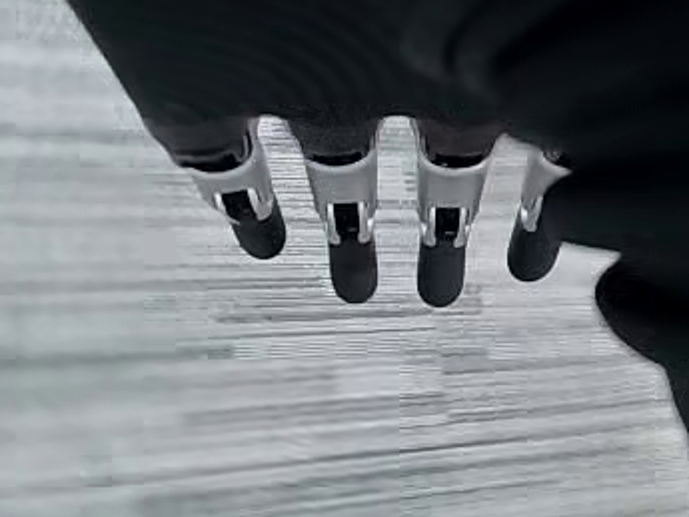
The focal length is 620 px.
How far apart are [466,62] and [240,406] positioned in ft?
1.53

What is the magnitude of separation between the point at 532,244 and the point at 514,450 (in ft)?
1.33

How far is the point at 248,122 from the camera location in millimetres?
116

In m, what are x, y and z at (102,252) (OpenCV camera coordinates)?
(-0.191, -0.002, 0.533)

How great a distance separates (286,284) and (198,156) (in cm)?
41.2

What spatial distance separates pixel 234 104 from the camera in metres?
0.10

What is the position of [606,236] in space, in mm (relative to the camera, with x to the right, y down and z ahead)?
(31, -3, 74)

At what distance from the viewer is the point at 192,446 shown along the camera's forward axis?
0.50m

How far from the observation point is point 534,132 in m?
0.08

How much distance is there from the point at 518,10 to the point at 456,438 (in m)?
0.50

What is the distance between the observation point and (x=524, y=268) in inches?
7.34

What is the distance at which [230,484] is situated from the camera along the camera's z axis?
493mm

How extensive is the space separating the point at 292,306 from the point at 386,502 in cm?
18.4

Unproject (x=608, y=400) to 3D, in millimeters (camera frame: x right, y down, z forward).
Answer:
(248, 132, 553)

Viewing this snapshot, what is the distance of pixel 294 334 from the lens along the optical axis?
525 mm

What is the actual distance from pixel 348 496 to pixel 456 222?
387 millimetres

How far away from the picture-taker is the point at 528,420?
21.10 inches

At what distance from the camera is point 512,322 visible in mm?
555
